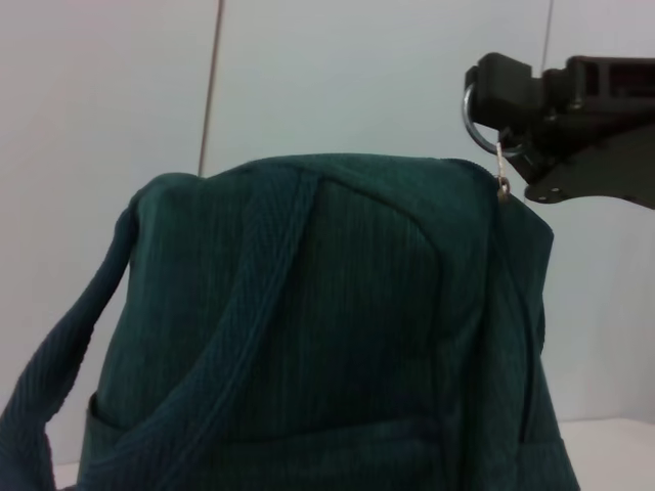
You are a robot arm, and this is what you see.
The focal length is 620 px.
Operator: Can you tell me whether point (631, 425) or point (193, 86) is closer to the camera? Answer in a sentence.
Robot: Point (193, 86) is nearer the lens.
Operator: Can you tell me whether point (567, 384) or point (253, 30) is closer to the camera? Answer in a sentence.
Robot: Point (253, 30) is nearer the lens.
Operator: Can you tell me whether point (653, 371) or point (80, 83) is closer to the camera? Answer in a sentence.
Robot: Point (80, 83) is nearer the lens.
